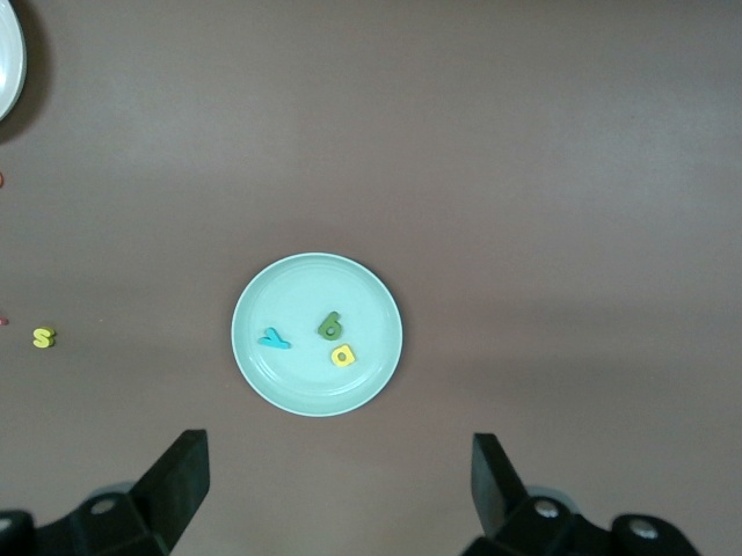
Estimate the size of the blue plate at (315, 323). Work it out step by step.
Physical size ≈ 19.8 cm
Edge pixels: (232, 334), (401, 334)
Size in pixels = 401 - 232 = 169 px
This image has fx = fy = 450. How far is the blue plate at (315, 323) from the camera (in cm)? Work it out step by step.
Distance from the camera = focal length · physical size / size in pixels = 450 · 19.8 / 169 = 52.7 cm
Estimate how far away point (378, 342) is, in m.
0.54
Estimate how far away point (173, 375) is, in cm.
55.7
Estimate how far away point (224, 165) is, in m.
0.51
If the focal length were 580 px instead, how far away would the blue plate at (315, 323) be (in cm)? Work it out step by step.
Distance from the camera = focal length · physical size / size in pixels = 580 · 19.8 / 169 = 68.0 cm
